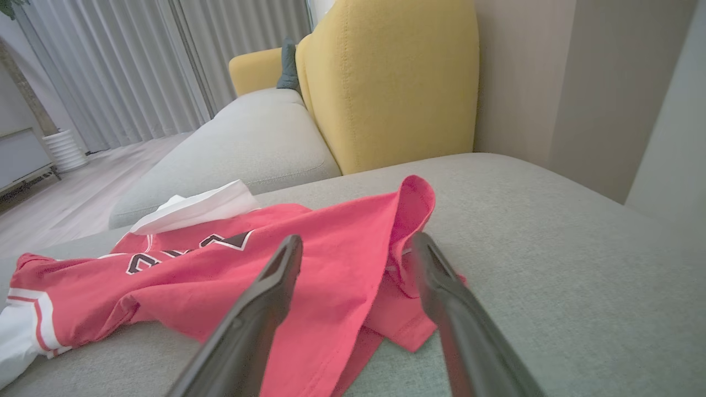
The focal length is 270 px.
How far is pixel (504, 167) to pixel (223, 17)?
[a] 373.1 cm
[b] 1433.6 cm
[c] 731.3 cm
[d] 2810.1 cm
[a] 373.1 cm

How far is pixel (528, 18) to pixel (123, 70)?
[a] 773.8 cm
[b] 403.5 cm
[b] 403.5 cm

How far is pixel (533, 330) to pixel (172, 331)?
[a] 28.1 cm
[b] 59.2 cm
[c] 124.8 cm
[a] 28.1 cm

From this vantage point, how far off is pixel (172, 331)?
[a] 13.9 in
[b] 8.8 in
[b] 8.8 in

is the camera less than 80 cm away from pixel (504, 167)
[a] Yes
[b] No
[a] Yes

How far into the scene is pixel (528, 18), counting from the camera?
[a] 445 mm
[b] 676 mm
[a] 445 mm

